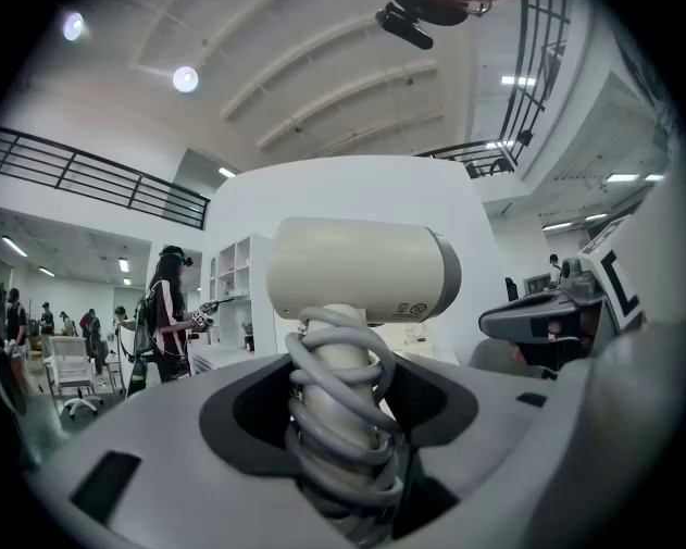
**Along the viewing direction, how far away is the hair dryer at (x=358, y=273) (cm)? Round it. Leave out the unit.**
8

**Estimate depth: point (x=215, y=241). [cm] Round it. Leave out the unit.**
242

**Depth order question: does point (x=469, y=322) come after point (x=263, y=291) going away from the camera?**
no

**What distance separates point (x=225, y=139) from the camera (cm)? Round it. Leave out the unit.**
311

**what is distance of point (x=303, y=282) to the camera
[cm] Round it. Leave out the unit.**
8

